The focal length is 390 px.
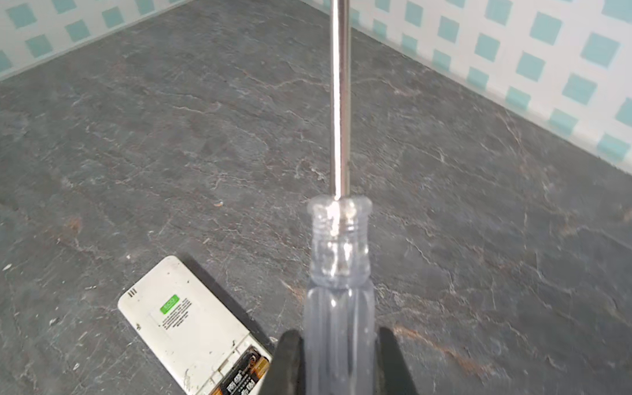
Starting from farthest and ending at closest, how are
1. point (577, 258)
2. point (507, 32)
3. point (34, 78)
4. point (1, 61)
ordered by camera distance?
point (1, 61) → point (34, 78) → point (507, 32) → point (577, 258)

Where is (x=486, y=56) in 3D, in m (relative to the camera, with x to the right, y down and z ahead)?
(0.230, -0.178, 0.492)

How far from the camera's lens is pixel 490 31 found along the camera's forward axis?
468 mm

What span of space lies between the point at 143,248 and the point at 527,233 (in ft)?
1.198

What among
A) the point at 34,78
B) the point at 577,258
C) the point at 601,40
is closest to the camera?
the point at 577,258

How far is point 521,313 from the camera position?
330mm

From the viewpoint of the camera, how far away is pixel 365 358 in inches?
3.38

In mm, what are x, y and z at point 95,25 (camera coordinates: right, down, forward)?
(-381, -282, 665)

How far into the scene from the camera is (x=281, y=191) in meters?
0.415

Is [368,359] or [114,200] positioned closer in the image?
[368,359]

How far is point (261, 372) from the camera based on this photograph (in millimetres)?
308

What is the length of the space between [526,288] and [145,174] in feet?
1.291

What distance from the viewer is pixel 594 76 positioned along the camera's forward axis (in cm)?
40.7

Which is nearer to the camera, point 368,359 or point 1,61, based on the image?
point 368,359

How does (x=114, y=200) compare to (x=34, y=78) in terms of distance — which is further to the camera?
(x=34, y=78)

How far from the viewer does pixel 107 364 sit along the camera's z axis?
1.088ft

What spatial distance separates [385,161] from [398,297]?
145 millimetres

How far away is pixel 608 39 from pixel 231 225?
1.417ft

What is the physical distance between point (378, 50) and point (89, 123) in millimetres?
396

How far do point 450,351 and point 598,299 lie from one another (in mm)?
140

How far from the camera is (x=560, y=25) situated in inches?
15.89

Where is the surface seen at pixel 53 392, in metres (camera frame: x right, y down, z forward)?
(-0.192, 0.131, 0.323)

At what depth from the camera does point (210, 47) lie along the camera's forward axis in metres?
0.576
